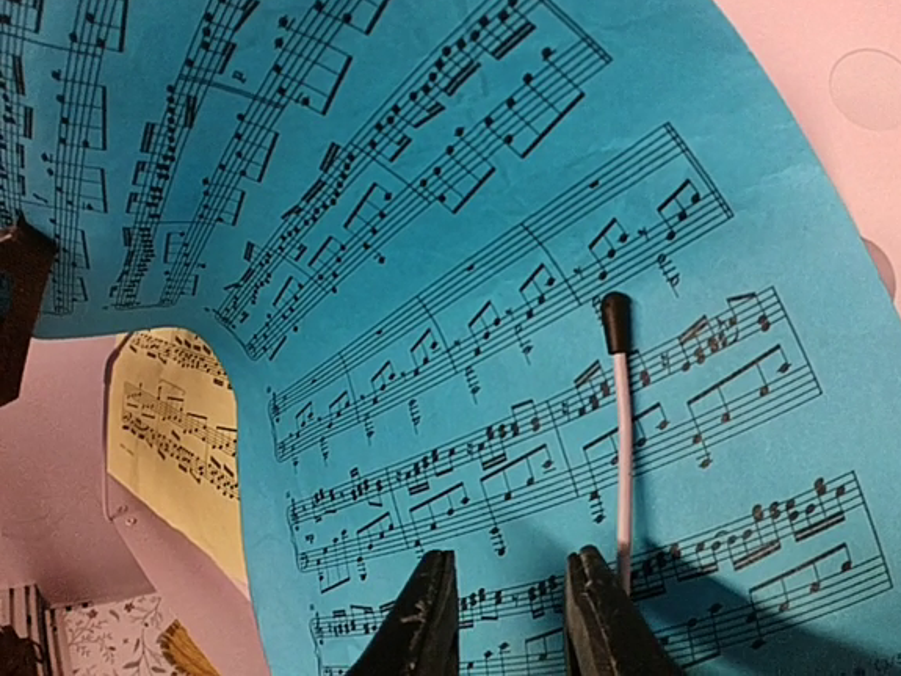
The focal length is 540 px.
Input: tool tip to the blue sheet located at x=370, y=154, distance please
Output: 3.5 in in a straight line.
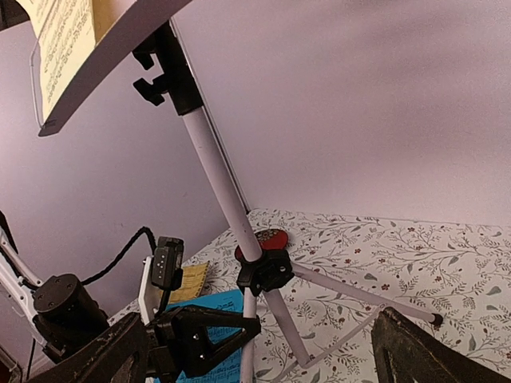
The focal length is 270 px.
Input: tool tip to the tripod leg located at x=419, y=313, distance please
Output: 16.4 in in a straight line.
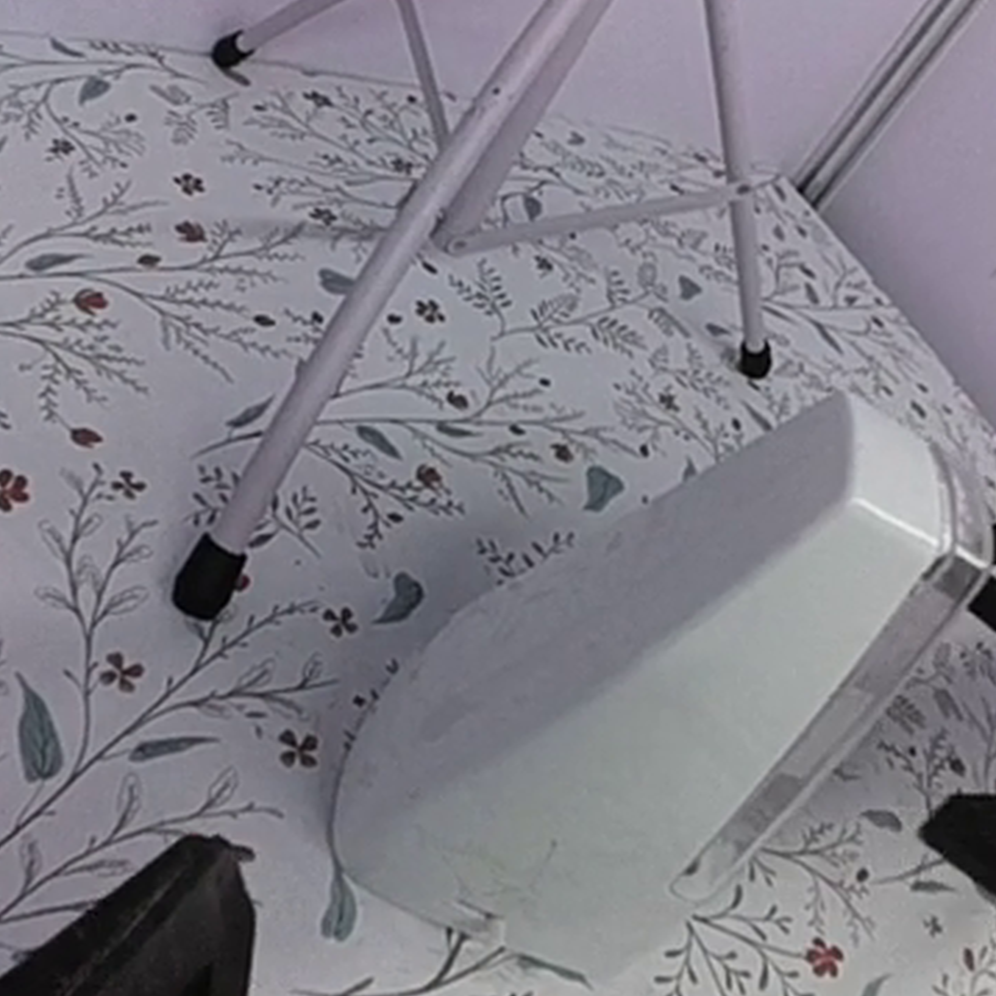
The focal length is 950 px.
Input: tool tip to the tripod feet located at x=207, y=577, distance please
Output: 9.2 in in a straight line.
